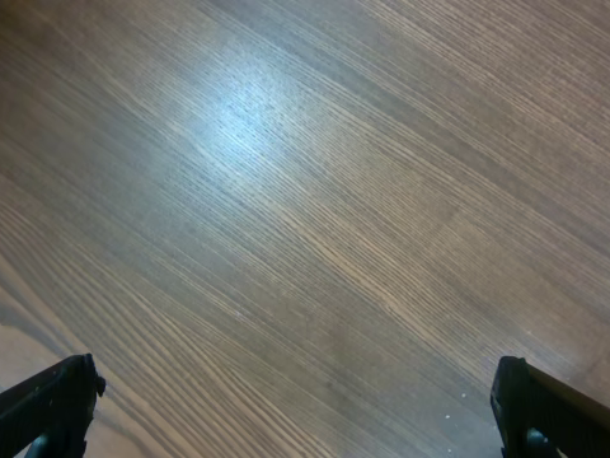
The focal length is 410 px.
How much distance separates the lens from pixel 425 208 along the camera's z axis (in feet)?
1.097

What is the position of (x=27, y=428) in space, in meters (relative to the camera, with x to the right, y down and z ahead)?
(-0.049, 0.035, 0.071)

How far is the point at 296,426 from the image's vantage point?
0.348 meters

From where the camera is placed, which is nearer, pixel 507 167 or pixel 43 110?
pixel 507 167

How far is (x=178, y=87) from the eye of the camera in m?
0.346

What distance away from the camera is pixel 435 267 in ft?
1.100

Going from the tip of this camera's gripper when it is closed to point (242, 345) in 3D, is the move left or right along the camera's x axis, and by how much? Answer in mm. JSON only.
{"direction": "left", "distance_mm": 51}

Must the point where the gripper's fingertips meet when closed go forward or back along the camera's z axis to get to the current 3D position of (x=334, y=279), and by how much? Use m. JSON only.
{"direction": "forward", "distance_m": 0.246}

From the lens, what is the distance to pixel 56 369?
0.269 ft

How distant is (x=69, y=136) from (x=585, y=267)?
44.2 centimetres

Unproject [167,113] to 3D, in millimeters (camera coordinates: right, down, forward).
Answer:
(-117, -98, 347)

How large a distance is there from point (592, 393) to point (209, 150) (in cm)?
36.8

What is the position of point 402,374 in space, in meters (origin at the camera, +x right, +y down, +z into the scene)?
(0.080, 0.120, 0.340)

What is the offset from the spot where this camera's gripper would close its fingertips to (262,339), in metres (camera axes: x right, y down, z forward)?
(-0.033, 0.059, 0.252)

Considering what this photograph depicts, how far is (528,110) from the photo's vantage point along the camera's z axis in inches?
12.83

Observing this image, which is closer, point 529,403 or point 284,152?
point 529,403

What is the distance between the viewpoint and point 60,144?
355 millimetres

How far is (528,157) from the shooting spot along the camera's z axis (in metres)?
0.327

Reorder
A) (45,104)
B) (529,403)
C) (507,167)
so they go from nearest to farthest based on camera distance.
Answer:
(529,403), (507,167), (45,104)

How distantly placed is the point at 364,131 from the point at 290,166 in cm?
6.6

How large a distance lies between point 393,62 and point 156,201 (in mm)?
227

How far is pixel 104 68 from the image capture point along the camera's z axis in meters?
0.350

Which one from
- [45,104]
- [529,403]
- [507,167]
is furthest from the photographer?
[45,104]

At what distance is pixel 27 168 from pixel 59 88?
76 mm

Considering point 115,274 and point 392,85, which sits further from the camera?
point 115,274

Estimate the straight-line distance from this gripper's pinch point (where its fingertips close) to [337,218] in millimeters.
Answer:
250

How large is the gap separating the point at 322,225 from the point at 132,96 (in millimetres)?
196
